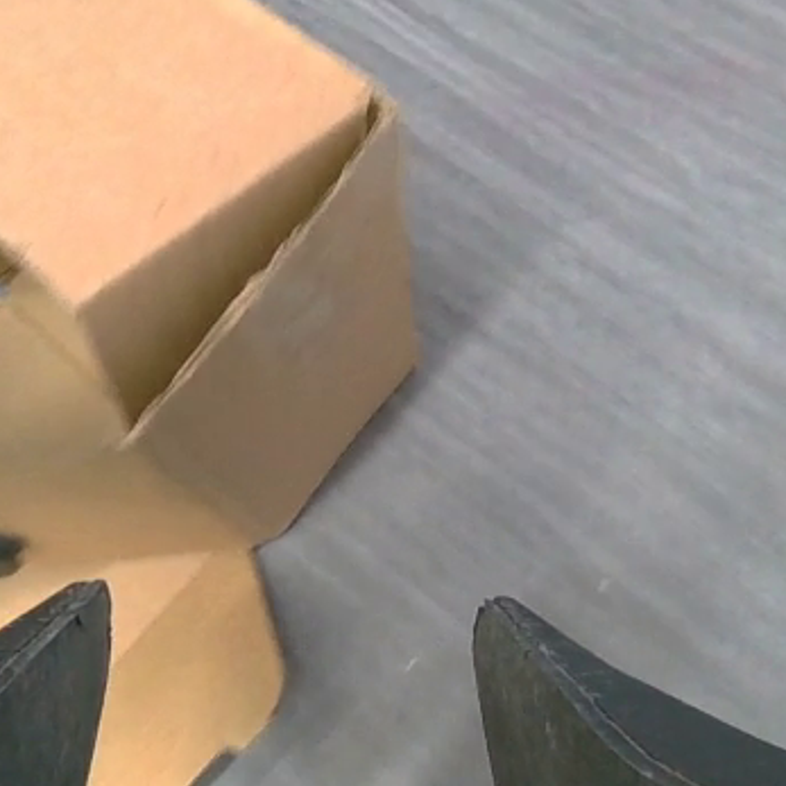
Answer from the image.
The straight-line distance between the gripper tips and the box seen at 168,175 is 7 centimetres.
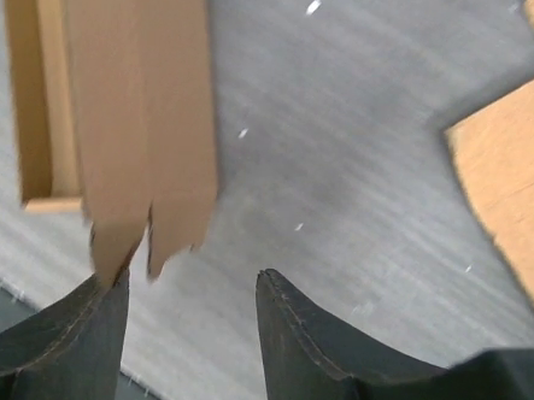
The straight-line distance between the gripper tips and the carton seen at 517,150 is 15 centimetres.
